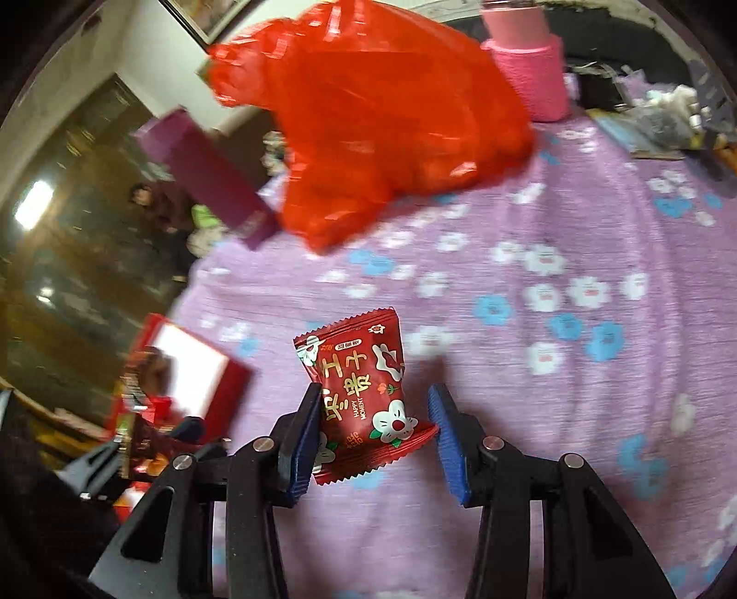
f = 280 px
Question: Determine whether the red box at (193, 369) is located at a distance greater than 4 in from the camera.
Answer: Yes.

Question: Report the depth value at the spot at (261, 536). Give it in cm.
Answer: ~4.2 cm.

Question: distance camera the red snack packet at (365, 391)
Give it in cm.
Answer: ~10.5 cm.

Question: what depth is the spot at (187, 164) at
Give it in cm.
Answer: ~22.3 cm.

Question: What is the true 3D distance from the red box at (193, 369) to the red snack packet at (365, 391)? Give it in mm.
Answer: ~229 mm.

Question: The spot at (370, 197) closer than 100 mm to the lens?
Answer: No.

